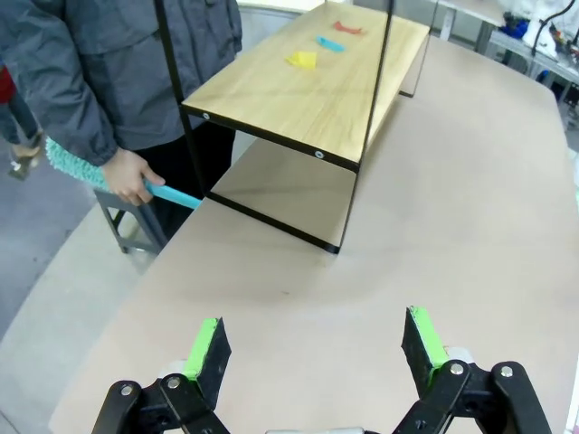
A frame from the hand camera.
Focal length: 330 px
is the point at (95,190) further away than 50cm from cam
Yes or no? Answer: yes
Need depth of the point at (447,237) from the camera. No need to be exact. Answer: 42cm
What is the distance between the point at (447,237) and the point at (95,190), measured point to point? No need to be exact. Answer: 112cm
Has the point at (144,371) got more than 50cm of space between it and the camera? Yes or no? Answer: no
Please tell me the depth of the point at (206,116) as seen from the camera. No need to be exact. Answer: 32cm
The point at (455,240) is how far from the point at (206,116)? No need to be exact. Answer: 36cm
